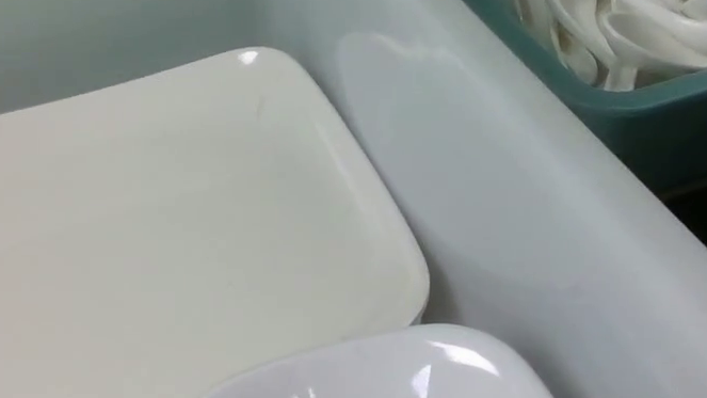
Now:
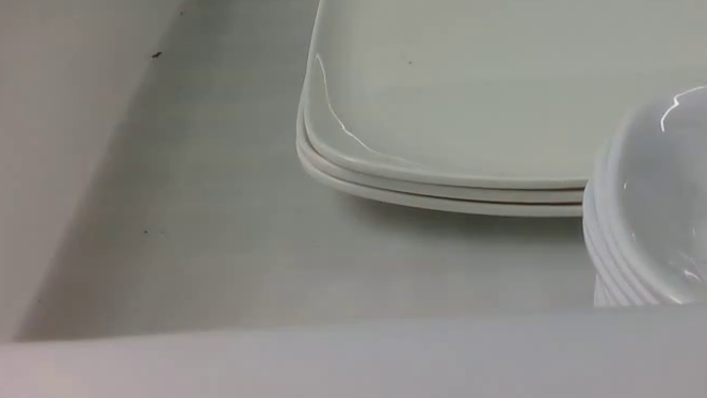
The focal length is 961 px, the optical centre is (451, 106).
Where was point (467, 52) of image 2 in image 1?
[10, 283]
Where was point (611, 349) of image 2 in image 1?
out of view
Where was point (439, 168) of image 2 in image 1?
out of view
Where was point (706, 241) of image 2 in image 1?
out of view
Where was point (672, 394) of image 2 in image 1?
out of view
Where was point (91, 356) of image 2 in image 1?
out of view
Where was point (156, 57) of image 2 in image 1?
out of view
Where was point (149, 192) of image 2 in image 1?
out of view
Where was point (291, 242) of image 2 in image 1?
out of view
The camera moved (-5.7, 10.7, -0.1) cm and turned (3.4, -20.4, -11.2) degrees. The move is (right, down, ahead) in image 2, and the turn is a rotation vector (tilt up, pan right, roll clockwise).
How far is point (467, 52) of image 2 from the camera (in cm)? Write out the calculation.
In image 1: (10, 283)
Lens distortion: small
With the camera's turn undone = (10, 283) rotated by (-3.4, 20.4, 11.2) degrees = (347, 273)
Disparity in y = 273 − 52 = 221 px
Pixels from centre = 273 − 106 = 167 px
Depth = (focal length × move down − pixels from centre × move ahead) ÷ disparity = (961 × 10.7 − 167 × (-0.1)) ÷ 221 = (10282.7 − (-16.7)) ÷ 221 = 10299.4 ÷ 221 = 46.6 cm
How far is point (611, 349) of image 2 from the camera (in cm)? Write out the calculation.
In image 1: out of view, so can't triangulate
Depth by eye ≈ 13.1 cm
